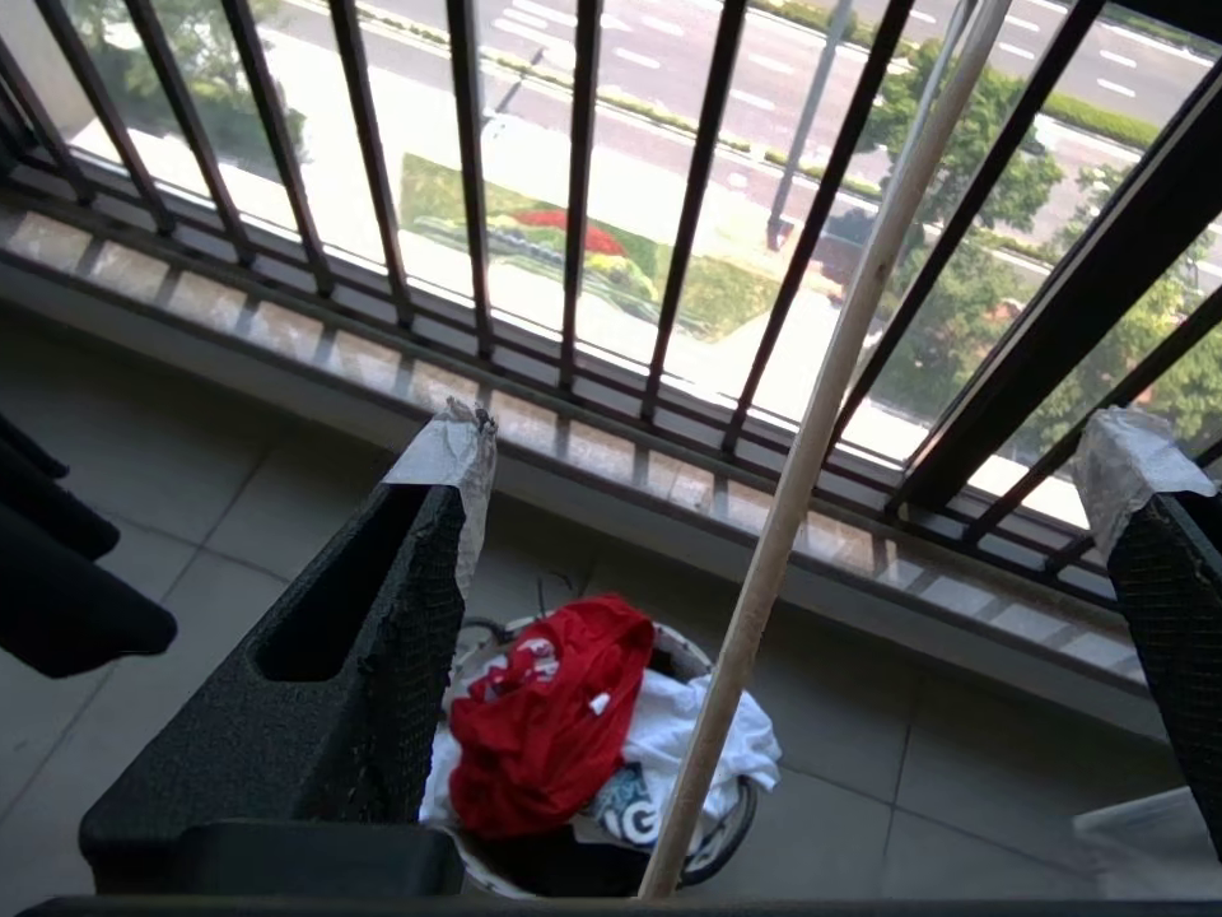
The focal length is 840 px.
For a two-finger grasp, how wide is the red garment seen at (541, 746) in meters?
0.163

How long do you think the red garment seen at (541, 746) is in meters?
0.295

I want to know how far the red garment seen at (541, 746) is from the camera. Measure in meters.
0.870

